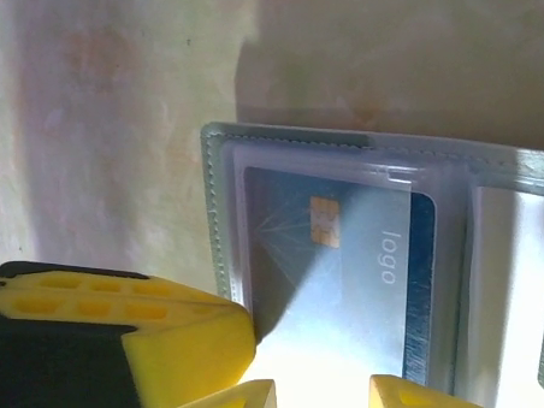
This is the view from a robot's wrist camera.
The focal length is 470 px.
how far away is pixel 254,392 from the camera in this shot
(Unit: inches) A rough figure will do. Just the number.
3
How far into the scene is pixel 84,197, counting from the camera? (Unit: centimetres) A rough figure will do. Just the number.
24
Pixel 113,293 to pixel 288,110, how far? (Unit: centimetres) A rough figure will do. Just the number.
7
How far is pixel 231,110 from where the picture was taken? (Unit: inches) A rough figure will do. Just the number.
6
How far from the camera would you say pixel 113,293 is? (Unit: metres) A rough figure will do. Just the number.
0.13
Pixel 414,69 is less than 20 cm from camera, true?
yep
